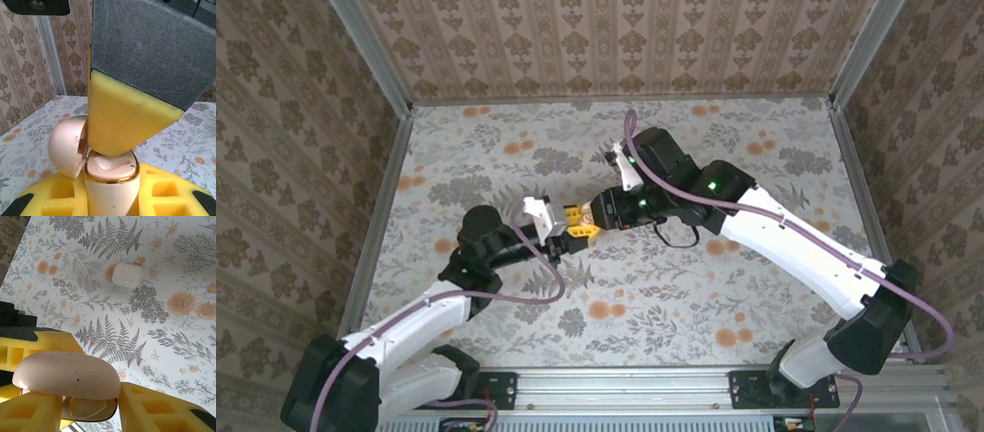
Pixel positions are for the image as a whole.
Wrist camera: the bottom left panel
- Cam-frame end effector up/down to face the white rounded box at (127, 274): up
- the white rounded box at (127, 274) approach depth from fingertips (centimeters): 27.9
- side shift to align with the white rounded box at (127, 274) (centimeters; use signs: + is right): 7.7
